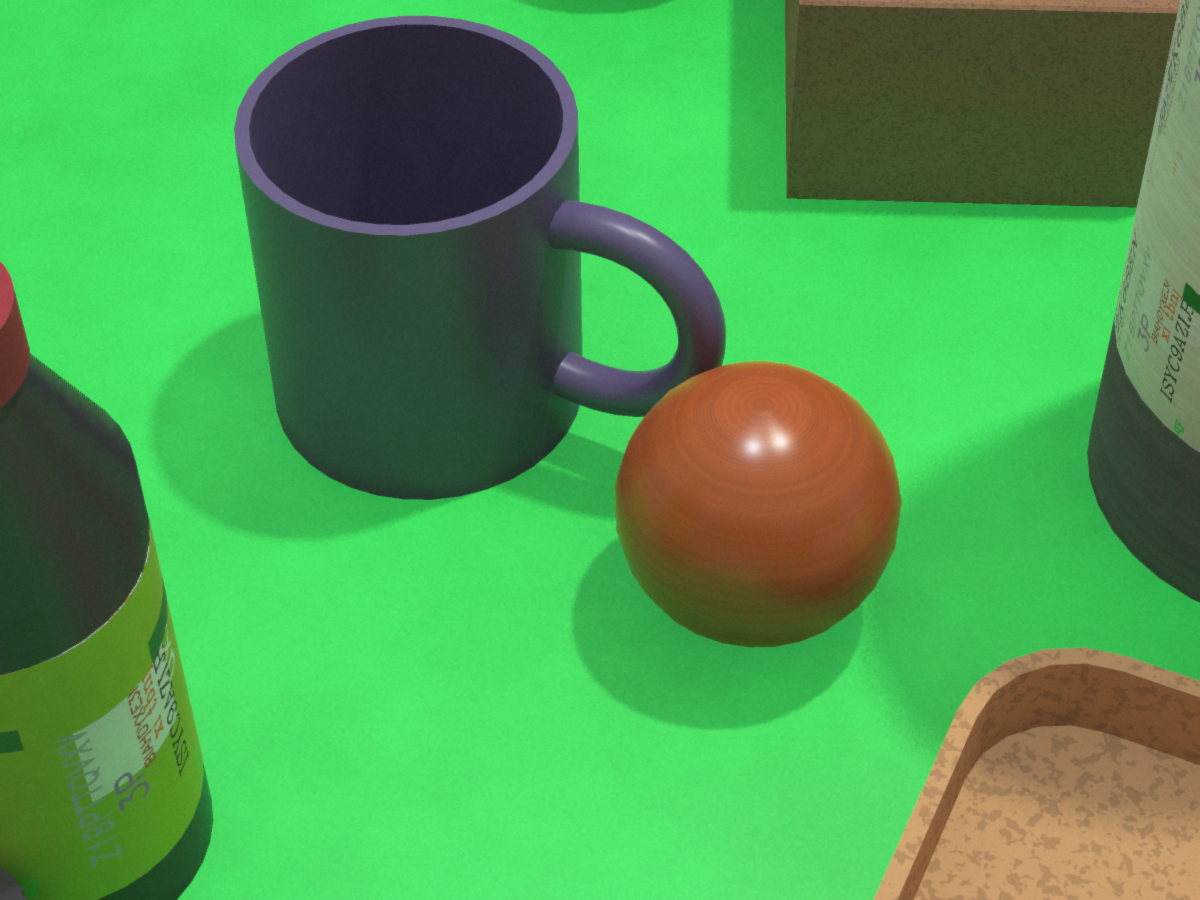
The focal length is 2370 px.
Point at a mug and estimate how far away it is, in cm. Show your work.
Pixel: (448, 303)
Endpoints: (341, 27), (544, 456)
Size in the image = √((544 - 341)² + (456 - 27)²) = 475 px
Physical size ≈ 10.1 cm
Distance from the camera = focal length · physical size / size in the image = 2370 · 10.1 / 475 = 50.4 cm
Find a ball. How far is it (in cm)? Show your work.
Pixel: (757, 504)
Endpoints: (615, 504), (900, 504)
Size in the image = 900 - 615 = 285 px
Physical size ≈ 5.5 cm
Distance from the camera = focal length · physical size / size in the image = 2370 · 5.5 / 285 = 45.7 cm
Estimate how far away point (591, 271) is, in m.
0.559
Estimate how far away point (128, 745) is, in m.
0.405
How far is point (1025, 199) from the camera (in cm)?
57.2
